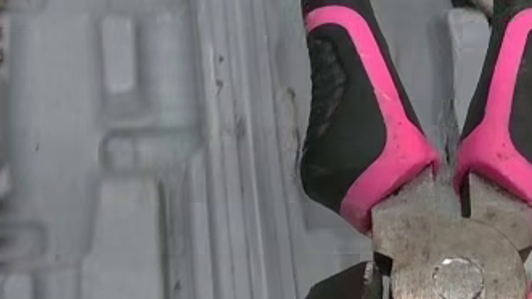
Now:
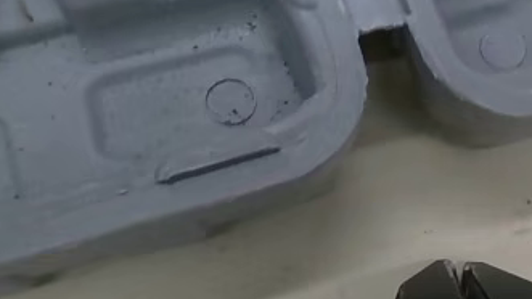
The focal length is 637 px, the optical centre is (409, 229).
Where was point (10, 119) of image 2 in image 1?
out of view
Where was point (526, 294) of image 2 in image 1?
on the gripper
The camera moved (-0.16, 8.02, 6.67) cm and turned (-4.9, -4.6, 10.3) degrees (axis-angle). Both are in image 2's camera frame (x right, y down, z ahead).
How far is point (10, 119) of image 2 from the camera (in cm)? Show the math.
Same point in image 1: out of view, so can't triangulate
Depth by eye ~ 9.4 cm
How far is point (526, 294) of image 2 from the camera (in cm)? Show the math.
Same point in image 1: it moves with the camera, so can't triangulate
Depth by eye ~ 8.4 cm
